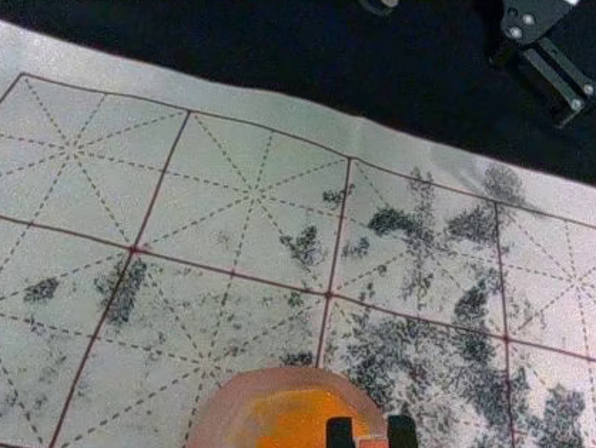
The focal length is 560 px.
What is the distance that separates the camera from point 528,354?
28.6 centimetres

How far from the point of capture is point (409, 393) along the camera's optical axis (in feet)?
0.857

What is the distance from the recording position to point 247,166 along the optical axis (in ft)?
1.069

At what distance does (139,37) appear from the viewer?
377 millimetres

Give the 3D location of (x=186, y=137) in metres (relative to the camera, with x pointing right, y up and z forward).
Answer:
(-0.063, 0.049, 0.330)

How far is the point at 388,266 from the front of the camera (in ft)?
0.995

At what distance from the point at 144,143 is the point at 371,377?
17.8 centimetres

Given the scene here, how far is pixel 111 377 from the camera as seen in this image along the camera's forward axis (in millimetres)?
241

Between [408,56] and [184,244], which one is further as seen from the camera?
[408,56]

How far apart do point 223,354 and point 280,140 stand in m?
0.142

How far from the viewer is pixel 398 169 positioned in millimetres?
351

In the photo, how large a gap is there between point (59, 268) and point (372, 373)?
154mm

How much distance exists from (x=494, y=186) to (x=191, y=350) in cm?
22.0

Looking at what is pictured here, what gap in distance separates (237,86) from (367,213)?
0.121 meters

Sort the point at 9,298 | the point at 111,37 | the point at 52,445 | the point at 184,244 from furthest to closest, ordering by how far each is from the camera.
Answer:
the point at 111,37 → the point at 184,244 → the point at 9,298 → the point at 52,445

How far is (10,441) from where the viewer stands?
220 mm

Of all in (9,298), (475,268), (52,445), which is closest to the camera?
(52,445)

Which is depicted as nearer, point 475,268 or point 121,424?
point 121,424

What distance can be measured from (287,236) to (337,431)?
15.7 centimetres

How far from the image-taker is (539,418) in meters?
0.264

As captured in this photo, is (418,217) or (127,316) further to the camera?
(418,217)

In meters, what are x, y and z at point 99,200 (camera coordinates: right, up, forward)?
(-0.100, 0.012, 0.294)

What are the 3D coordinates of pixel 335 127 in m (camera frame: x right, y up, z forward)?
(0.025, 0.061, 0.360)
